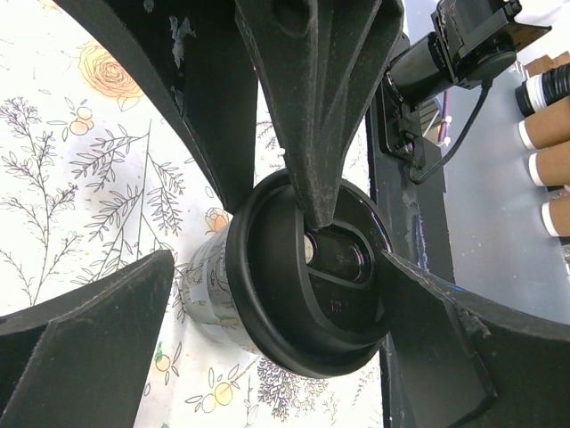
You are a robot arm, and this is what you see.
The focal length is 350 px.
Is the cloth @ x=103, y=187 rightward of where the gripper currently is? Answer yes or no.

No.

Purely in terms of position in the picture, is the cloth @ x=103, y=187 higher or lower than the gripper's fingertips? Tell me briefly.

The cloth @ x=103, y=187 is higher in the picture.

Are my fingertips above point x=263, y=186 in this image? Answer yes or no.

No.

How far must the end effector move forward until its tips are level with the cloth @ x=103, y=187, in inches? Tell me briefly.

For the fingertips to be even with the cloth @ x=103, y=187, the arm must advance 2.2 in.

